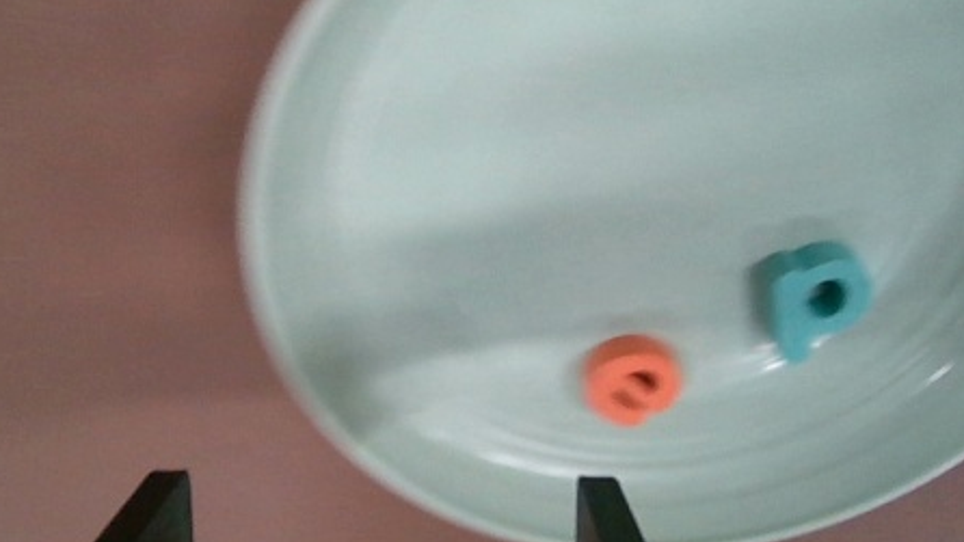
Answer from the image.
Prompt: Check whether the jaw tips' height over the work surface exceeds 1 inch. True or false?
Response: true

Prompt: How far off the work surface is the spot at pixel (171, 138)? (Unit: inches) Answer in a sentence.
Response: The spot at pixel (171, 138) is 0.0 inches above the work surface.

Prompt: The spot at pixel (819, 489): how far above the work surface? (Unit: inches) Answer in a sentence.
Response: The spot at pixel (819, 489) is 0.8 inches above the work surface.

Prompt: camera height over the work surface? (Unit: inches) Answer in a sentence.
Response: The lens's height over the work surface is 7.1 inches.

